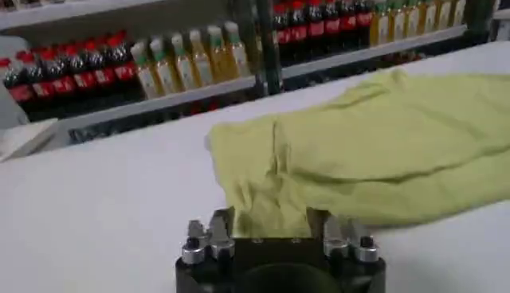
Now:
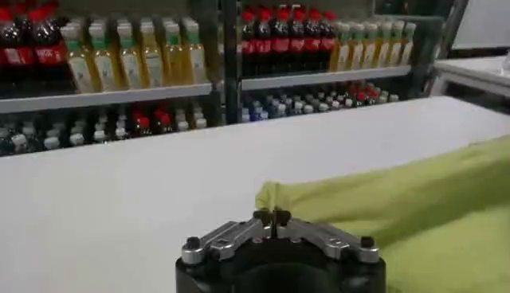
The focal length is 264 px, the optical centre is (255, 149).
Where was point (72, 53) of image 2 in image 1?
[140, 67]
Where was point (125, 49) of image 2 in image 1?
[179, 57]
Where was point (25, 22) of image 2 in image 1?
[105, 50]
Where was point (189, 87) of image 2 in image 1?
[235, 81]
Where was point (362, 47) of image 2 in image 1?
[404, 15]
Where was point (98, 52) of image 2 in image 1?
[159, 63]
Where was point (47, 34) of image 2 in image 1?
[121, 55]
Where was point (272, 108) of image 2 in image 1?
hidden
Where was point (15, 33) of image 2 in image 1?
[100, 59]
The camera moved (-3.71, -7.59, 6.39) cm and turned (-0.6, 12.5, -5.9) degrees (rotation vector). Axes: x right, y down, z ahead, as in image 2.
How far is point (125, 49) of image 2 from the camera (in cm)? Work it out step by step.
Match in image 1: (179, 57)
Lens distortion: small
With the camera's turn undone = (179, 57) rotated by (0.6, -12.5, 5.9) degrees = (122, 34)
Shift in y = 34 − 49 = -15 px
Pixels from centre = 34 − 149 = -115 px
Depth = (focal length × move down − pixels from centre × move ahead) / shift = (264 × (-7.59) − (-115) × 6.39) / (-15) = (-2003.76 − (-734.85)) / (-15) = -1268.91 / (-15) = 84.6 cm
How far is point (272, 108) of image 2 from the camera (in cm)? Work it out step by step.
Match in image 1: hidden, so can't triangulate
Depth ≈ 115.5 cm
